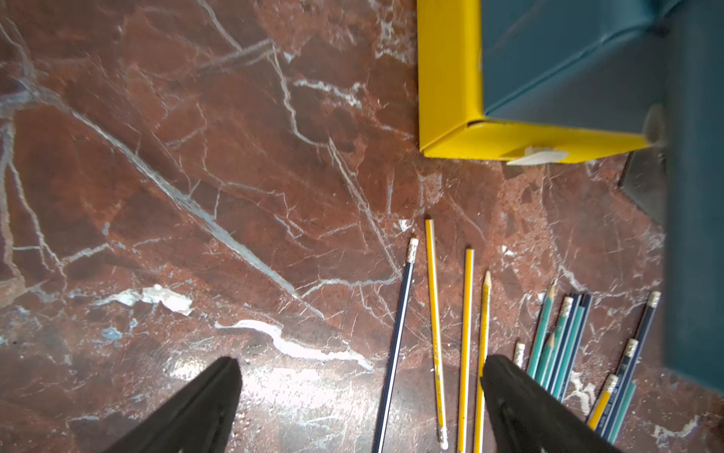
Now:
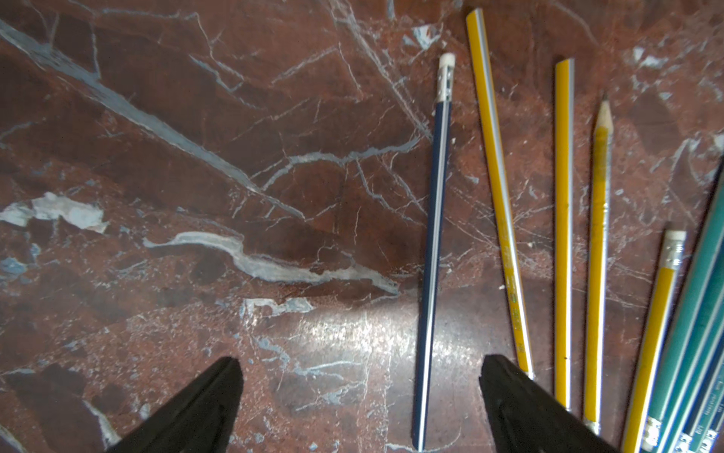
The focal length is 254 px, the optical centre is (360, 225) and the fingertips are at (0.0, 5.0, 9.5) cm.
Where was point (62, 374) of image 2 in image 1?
[121, 421]
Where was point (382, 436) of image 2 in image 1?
out of view
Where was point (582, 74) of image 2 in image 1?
[478, 254]
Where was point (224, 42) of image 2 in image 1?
[296, 211]
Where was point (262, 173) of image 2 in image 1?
[303, 287]
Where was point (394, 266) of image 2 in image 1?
[372, 352]
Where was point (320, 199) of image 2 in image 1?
[335, 306]
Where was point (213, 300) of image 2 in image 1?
[253, 368]
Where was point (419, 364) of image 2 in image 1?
[380, 419]
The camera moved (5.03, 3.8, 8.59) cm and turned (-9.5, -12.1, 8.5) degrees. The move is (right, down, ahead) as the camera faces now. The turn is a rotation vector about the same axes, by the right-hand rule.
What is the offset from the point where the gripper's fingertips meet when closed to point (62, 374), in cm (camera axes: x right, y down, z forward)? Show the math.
In image 1: (121, 421)
Lens distortion: small
With the camera's turn undone = (121, 421) rotated by (9.5, 12.1, -8.5) degrees = (244, 362)
Disparity in x = 244 - 62 = 182 px
Pixels from centre = 244 - 360 = -116 px
Depth = (focal length × move right - pixels from centre × move ahead) / disparity = (254 × 5.03 - (-116) × 8.59) / 182 = (1277.62 - (-996.44)) / 182 = 2274.06 / 182 = 12.5 cm
Right of the camera ≈ -14.7 cm
Down from the camera ≈ 6.9 cm
From the fingertips = (right, down, depth) - fingertips = (-14.7, 6.9, 12.5) - (0.0, 5.0, 9.5) = (-14.7, 1.9, 3.0) cm
Between the fingers? no
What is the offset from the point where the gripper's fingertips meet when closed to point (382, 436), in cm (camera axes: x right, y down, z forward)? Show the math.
In image 1: out of view, so can't triangulate
Estimated depth ≈ 14.3 cm
Right of the camera ≈ 1.3 cm
Down from the camera ≈ 11.2 cm
From the fingertips = (right, down, depth) - fingertips = (1.3, 11.2, 14.3) - (0.0, 5.0, 9.5) = (1.3, 6.2, 4.8) cm
Between the fingers? no
